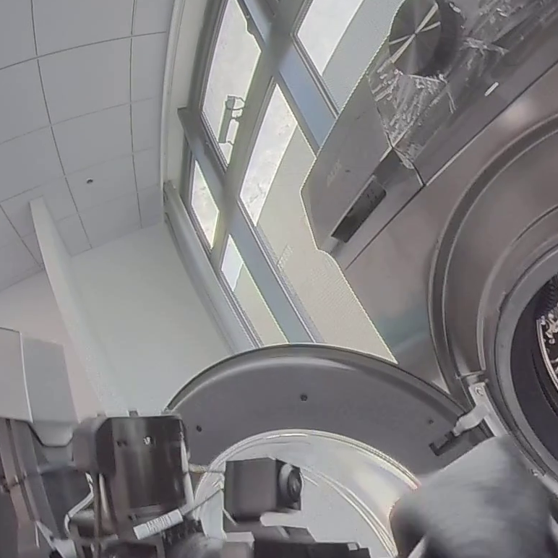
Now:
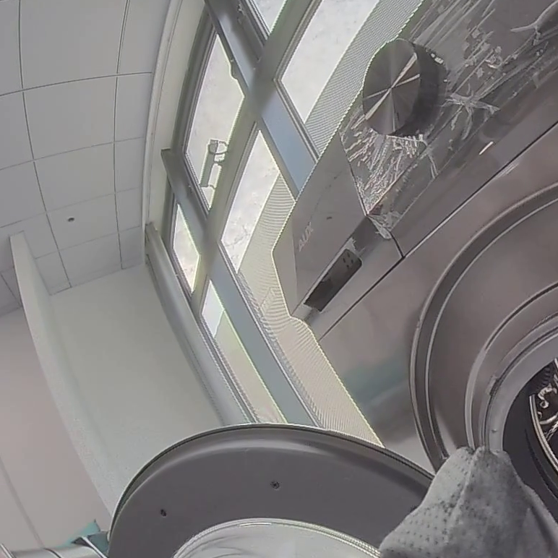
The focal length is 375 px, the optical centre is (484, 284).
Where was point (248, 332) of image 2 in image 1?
[267, 285]
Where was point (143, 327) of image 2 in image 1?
[164, 283]
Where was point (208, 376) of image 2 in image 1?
[228, 329]
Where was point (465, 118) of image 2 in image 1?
[479, 59]
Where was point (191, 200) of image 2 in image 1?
[208, 157]
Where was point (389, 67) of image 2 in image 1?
[413, 15]
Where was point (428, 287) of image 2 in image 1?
[445, 212]
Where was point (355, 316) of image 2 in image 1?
[379, 244]
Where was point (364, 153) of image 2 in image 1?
[390, 93]
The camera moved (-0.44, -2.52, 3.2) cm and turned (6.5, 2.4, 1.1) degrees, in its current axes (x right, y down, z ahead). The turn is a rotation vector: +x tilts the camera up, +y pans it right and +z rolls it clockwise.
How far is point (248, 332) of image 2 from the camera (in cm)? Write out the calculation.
Match in image 1: (267, 285)
Lens distortion: too large to triangulate
Estimated depth ≈ 242.2 cm
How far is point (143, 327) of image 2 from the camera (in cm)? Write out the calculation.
Match in image 1: (164, 283)
Lens distortion: too large to triangulate
Estimated depth ≈ 286.0 cm
